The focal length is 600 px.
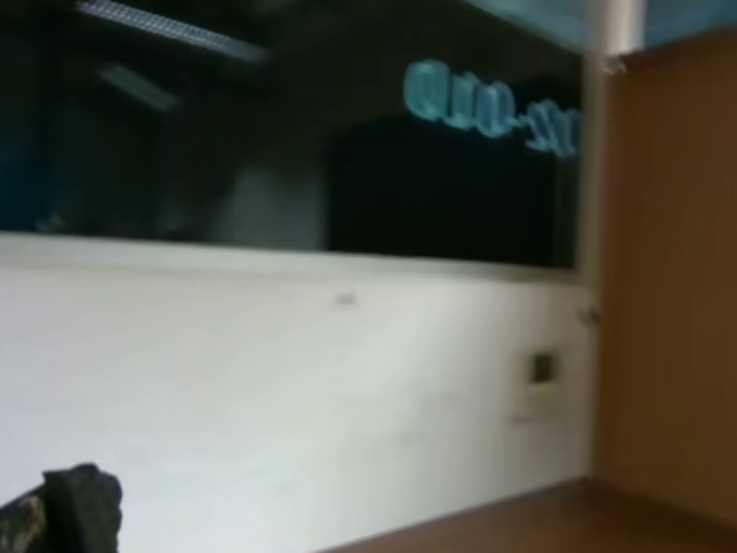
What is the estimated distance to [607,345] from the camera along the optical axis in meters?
1.089

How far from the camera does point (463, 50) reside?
3.115ft

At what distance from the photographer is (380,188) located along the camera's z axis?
855 mm

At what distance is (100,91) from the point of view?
2.118 ft

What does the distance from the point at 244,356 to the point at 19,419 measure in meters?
0.231

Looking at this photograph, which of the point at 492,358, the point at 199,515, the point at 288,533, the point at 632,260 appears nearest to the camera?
the point at 199,515

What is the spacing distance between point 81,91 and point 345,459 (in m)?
0.537

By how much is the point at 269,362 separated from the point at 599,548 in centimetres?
52.5

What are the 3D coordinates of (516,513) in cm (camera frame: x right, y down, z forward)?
(23.4, 37.3, 92.3)

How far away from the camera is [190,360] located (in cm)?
68.5

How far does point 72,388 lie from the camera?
24.36 inches

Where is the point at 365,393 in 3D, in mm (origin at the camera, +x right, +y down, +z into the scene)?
(-2, 160, 818)

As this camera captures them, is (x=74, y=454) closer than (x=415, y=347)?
Yes

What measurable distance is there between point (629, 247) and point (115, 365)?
2.826 ft

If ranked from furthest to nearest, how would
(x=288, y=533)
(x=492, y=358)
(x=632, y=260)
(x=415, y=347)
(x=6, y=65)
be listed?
(x=632, y=260), (x=492, y=358), (x=415, y=347), (x=288, y=533), (x=6, y=65)

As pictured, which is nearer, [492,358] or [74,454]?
[74,454]

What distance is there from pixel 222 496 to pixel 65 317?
270 mm

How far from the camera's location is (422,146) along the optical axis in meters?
0.903

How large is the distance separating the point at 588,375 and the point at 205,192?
774 mm

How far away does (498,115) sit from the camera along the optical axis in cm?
99.8

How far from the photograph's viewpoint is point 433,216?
2.997ft

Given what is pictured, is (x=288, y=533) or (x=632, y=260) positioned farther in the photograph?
(x=632, y=260)

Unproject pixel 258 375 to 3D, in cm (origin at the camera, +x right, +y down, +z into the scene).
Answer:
(-13.1, 11.9, 73.1)
